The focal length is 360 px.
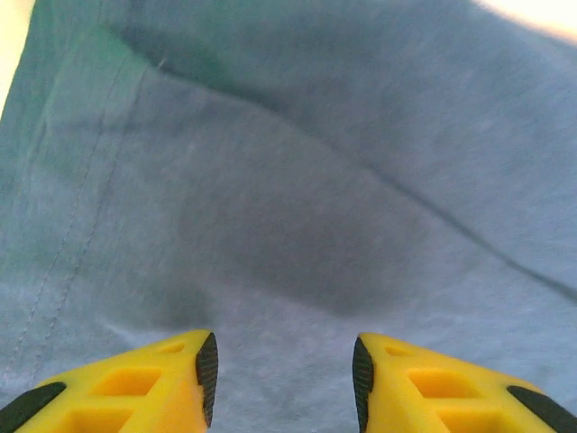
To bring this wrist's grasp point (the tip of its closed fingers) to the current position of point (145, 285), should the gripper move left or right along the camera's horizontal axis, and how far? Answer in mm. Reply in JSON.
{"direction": "left", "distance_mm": 44}

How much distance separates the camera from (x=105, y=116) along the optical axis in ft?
0.333

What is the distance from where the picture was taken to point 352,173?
0.106 m

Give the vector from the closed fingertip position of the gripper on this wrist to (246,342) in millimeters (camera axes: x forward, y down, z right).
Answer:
(23, 6, -13)

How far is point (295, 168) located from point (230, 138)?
21 mm

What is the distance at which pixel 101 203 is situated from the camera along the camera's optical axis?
0.349ft

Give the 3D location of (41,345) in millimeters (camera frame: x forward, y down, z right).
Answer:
(116, 41, -79)

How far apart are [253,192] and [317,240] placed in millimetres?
24

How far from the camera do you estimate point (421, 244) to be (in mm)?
110

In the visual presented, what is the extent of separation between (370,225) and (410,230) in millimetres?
13

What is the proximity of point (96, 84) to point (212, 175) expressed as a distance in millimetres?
41

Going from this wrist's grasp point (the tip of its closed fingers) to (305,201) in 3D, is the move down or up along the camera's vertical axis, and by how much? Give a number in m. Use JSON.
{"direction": "up", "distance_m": 0.040}

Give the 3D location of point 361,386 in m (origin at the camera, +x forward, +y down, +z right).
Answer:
(0.087, 0.041, 0.019)

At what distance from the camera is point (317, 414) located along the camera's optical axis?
0.401ft

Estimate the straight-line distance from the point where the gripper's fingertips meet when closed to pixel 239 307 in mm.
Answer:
26

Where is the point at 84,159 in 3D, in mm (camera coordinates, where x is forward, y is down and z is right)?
(104, -18, -58)

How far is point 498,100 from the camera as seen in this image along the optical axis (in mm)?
102

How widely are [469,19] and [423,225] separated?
5.9 centimetres

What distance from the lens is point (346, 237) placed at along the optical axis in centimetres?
11.0

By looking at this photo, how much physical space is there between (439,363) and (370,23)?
0.088 metres

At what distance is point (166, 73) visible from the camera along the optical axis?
0.099 m

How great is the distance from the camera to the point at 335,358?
4.64 inches
